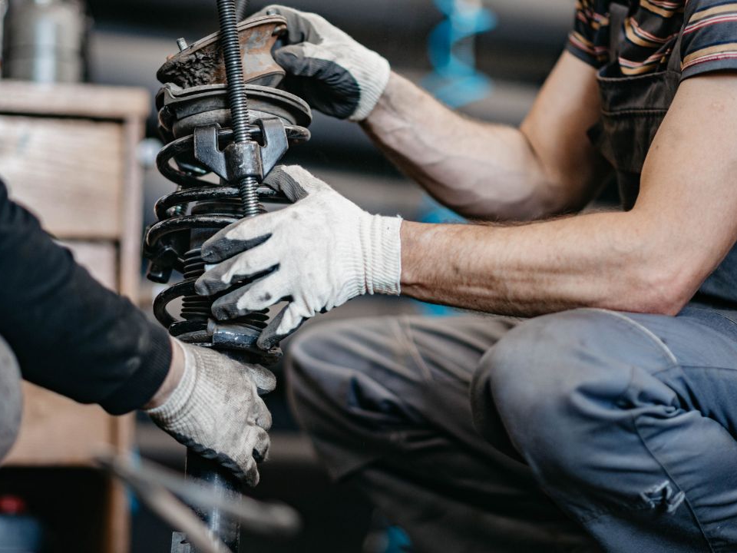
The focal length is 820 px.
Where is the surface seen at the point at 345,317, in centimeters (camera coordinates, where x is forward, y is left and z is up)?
(221, 6, -11)

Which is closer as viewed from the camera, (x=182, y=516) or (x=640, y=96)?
(x=182, y=516)

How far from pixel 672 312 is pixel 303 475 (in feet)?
4.11

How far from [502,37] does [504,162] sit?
83 cm

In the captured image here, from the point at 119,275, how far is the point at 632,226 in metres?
1.01

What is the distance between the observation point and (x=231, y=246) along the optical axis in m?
0.95

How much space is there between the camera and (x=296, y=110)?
105 centimetres

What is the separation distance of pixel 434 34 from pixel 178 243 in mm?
1320

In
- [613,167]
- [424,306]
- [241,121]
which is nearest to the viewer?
[241,121]

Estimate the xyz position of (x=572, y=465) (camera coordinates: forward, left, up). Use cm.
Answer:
(100, -24, -23)

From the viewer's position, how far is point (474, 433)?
1.36 meters

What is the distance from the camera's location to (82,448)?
1.58 meters

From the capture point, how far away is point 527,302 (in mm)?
1077

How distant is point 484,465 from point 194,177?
70 centimetres

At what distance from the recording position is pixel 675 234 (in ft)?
3.32

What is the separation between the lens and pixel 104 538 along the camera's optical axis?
166 centimetres

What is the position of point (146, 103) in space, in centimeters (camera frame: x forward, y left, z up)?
(162, 45, 35)

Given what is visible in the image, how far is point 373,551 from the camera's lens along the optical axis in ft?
5.80

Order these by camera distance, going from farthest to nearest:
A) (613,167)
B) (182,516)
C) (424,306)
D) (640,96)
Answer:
1. (424,306)
2. (613,167)
3. (640,96)
4. (182,516)

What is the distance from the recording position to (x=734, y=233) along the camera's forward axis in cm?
104

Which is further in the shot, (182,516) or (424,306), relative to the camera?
(424,306)

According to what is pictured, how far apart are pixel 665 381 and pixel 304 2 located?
57.9 inches
